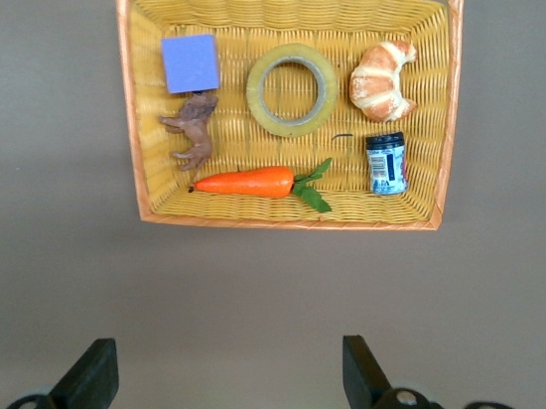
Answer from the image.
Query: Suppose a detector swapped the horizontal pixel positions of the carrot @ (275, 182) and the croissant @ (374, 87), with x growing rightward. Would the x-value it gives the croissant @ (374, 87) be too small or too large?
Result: Too small.
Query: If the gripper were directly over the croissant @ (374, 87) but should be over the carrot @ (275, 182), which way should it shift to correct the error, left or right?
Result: Left.
